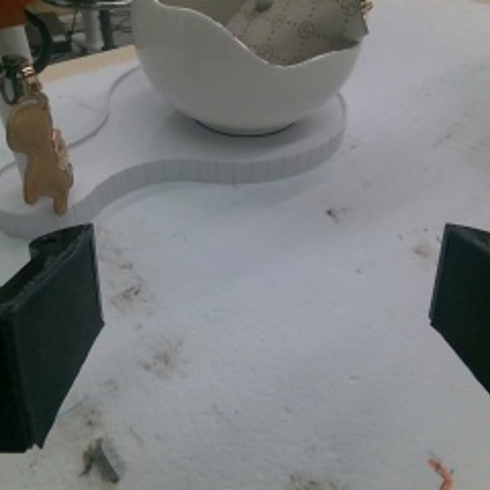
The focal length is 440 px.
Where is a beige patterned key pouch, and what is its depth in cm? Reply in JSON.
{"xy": [288, 29], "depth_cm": 29.0}
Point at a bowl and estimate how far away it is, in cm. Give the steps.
Pixel: (243, 94)
Edge pixels: (134, 30), (328, 101)
Apparent size = sqrt((328 - 134)^2 + (101 - 30)^2) = 207 px
True size ≈ 11.6 cm
Distance = focal length * true size / apparent size = 440 * 11.6 / 207 = 24.7 cm
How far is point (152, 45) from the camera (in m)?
0.238
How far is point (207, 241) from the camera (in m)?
0.229
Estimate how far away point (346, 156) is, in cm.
29.4
